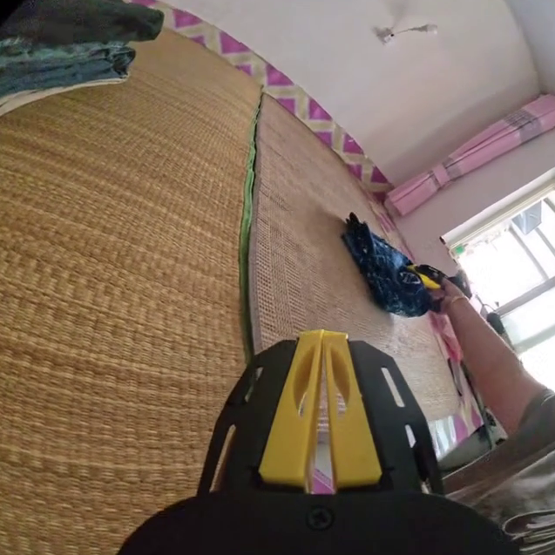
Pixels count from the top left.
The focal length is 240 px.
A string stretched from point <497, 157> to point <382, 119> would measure 1.27 metres.
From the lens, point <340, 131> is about 2.20 metres away.
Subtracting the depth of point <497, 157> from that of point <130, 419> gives -1.60 metres.
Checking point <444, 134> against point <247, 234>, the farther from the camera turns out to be point <444, 134>.
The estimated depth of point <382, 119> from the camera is 2.08 metres.
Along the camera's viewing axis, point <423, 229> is 2.20 metres out.
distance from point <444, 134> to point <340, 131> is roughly 1.16 metres
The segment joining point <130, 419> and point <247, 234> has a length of 0.36 metres.
